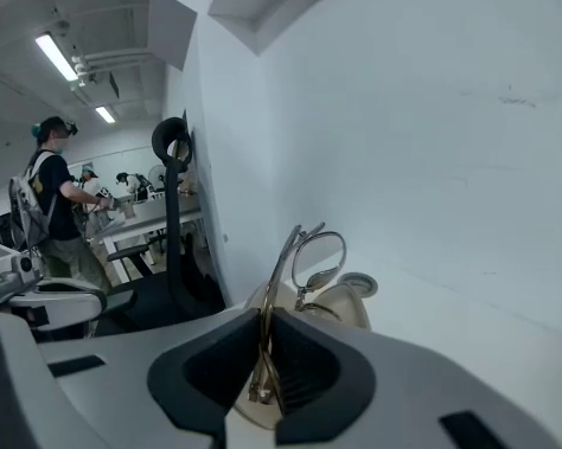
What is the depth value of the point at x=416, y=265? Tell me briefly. Maybe 10.7 inches.
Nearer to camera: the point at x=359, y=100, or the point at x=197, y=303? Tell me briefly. That's the point at x=359, y=100.
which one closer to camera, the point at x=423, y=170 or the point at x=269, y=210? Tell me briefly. Pretty sure it's the point at x=423, y=170.
